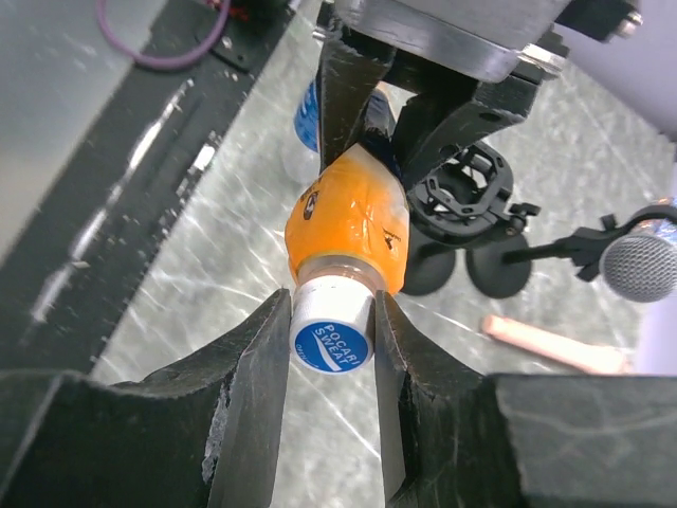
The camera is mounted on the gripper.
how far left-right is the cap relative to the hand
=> 0.1 cm to the right.
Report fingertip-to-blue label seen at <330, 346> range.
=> approx 1.6 cm
